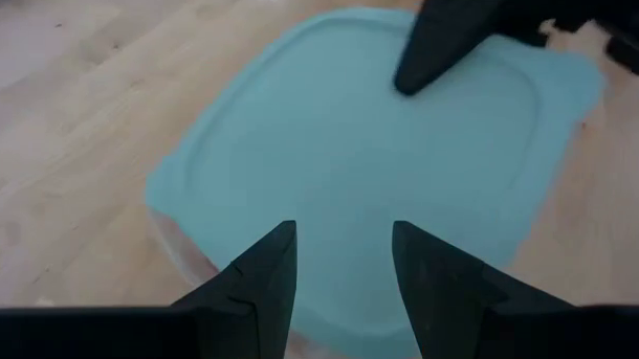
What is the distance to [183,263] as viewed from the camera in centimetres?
23.1

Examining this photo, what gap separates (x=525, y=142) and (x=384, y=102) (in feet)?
0.203

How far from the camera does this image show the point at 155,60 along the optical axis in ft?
1.134

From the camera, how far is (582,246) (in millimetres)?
278

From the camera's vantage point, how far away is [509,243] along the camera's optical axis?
0.121 metres

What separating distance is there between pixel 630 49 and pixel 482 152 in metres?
0.108

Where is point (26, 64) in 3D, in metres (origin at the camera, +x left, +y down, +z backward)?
(0.282, -0.111, -0.321)

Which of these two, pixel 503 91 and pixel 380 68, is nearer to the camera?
pixel 503 91

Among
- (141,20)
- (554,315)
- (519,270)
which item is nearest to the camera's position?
(554,315)

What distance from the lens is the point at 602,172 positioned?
0.329 metres

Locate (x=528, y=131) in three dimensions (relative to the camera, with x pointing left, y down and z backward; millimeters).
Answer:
(-85, -20, -138)

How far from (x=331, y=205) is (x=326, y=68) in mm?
78

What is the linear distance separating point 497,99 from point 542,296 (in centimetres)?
10.7

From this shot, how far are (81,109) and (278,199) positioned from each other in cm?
25.0

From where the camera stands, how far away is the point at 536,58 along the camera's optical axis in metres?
0.150

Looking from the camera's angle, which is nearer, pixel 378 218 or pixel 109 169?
pixel 378 218

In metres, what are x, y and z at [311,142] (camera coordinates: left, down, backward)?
(0.004, -0.018, -0.165)

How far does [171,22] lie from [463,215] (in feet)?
1.284

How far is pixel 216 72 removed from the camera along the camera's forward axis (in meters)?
0.345

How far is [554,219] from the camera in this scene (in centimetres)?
29.0

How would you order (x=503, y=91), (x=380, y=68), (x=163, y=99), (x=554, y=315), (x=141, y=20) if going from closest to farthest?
1. (x=554, y=315)
2. (x=503, y=91)
3. (x=380, y=68)
4. (x=163, y=99)
5. (x=141, y=20)

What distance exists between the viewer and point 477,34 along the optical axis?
0.151 metres

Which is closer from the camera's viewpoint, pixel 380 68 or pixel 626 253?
pixel 380 68
